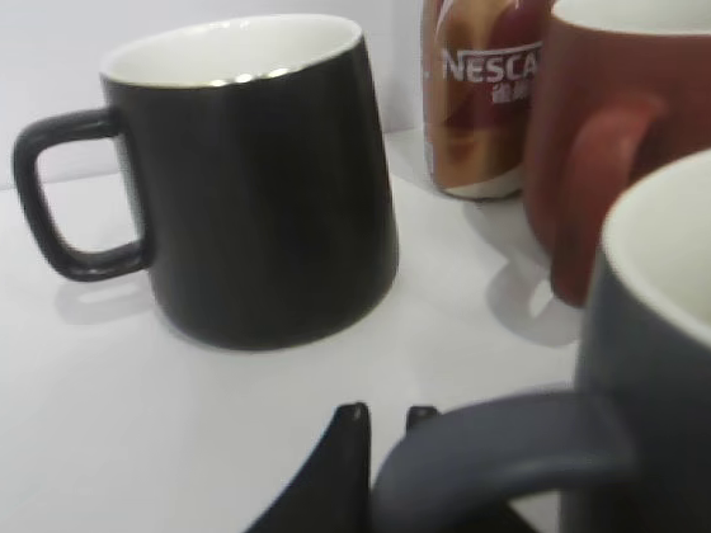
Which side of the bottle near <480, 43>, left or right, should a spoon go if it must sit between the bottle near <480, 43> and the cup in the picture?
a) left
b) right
a) left

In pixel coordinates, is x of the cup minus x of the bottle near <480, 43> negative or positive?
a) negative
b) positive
a) negative

